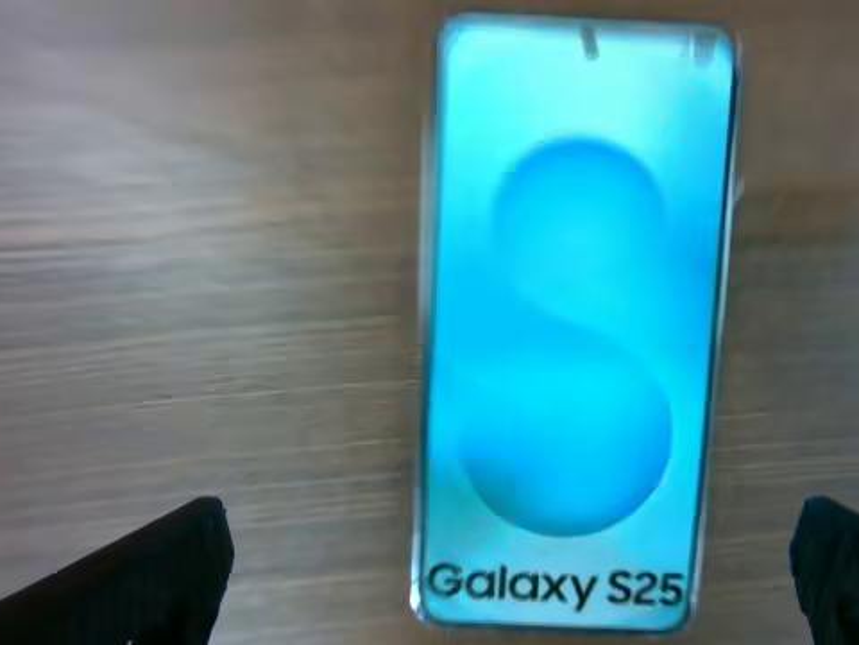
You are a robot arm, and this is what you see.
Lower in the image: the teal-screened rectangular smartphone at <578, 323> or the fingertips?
the fingertips
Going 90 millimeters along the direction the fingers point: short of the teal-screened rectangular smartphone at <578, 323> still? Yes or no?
no
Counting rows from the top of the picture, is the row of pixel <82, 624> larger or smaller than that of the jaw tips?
larger
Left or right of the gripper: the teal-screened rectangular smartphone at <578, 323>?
right
